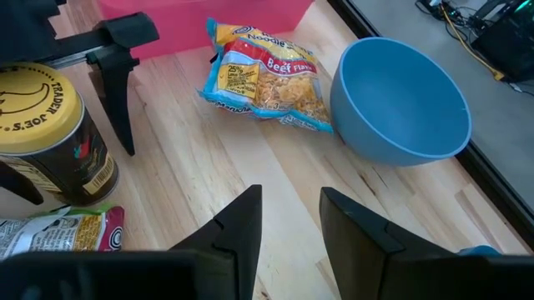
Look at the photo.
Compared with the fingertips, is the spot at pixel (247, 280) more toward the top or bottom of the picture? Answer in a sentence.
The spot at pixel (247, 280) is closer to the bottom edge than the fingertips.

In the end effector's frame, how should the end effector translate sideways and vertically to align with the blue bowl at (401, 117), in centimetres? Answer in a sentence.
To line the gripper up with the blue bowl at (401, 117) in its own frame, it should move 15.5 centimetres to the right and 2.3 centimetres down.

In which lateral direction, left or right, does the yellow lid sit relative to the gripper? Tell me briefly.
left

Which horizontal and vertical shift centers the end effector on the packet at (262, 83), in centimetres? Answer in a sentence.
1.6 centimetres to the left and 2.4 centimetres up should do it.

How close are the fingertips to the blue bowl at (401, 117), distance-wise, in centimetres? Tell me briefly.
My estimate: 28.1 centimetres.

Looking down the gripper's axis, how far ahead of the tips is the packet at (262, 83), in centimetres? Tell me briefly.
17.2 centimetres along the approach axis.

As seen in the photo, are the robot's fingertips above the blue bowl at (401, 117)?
No.

